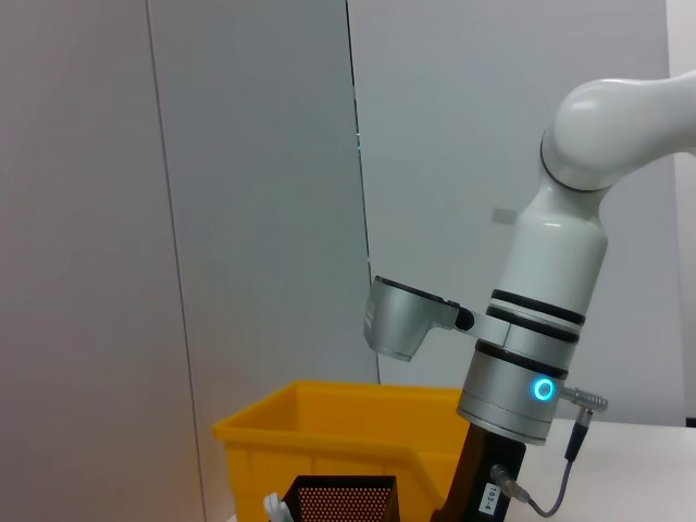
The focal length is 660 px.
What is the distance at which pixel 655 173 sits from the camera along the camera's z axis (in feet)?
2.670

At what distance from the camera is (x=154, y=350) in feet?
1.890

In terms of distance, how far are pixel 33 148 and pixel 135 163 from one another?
9.9 centimetres

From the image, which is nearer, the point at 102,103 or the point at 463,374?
the point at 102,103

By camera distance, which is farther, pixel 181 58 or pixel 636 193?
pixel 636 193

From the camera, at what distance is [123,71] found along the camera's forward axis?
0.557 m

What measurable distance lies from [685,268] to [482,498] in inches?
85.66

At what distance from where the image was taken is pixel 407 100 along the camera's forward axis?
0.917m

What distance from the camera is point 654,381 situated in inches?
33.21

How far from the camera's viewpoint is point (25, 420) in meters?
0.464

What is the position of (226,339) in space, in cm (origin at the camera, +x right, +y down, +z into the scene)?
(-11.4, 7.7, 66.6)

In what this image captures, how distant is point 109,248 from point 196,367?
150mm

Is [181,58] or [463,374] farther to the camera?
[463,374]

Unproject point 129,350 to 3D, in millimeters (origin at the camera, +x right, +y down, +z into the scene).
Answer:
(-174, 72, 550)

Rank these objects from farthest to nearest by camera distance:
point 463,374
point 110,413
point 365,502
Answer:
point 463,374 > point 110,413 > point 365,502

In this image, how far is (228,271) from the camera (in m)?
0.672

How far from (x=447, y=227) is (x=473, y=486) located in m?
0.553

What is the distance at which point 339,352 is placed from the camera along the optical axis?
882 millimetres

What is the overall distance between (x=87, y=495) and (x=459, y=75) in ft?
2.191

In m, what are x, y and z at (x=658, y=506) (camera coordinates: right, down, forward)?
(0.287, 0.219, 0.603)

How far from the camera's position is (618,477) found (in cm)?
66.9

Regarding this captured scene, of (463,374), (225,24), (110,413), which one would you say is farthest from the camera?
(463,374)

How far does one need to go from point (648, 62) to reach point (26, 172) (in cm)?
69.6
